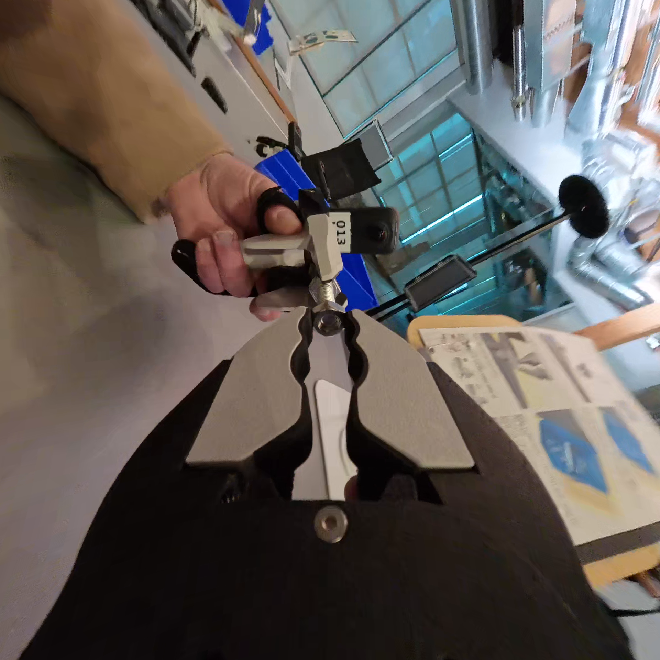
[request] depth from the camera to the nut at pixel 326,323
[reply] About 14.1 centimeters
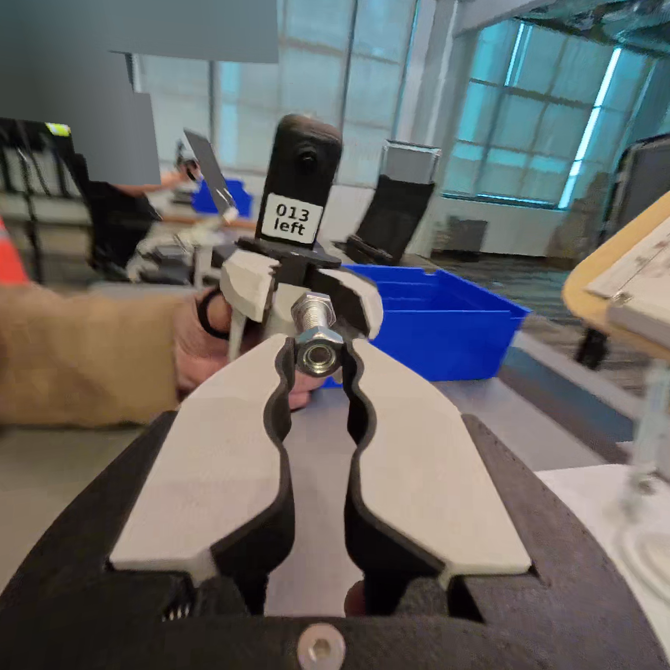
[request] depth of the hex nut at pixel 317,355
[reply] About 14.0 centimeters
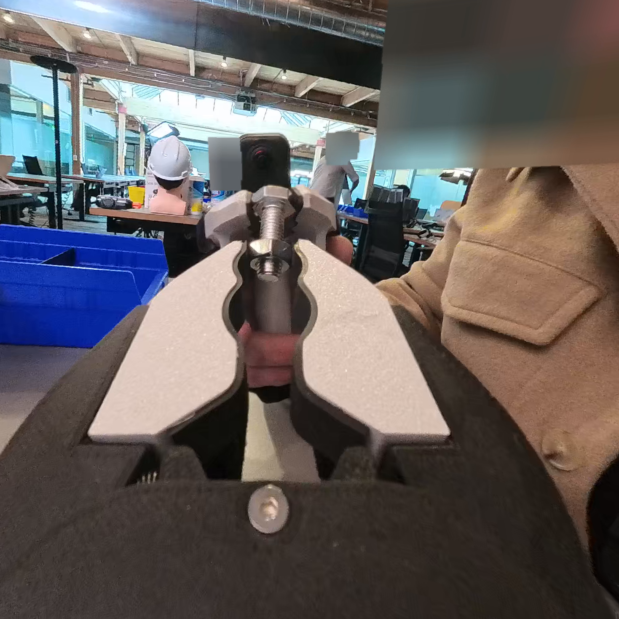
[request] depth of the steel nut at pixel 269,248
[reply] About 12.4 centimeters
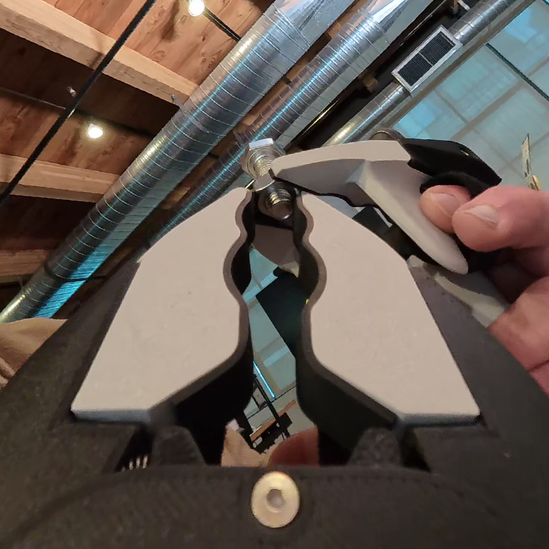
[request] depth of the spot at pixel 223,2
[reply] About 286.2 centimeters
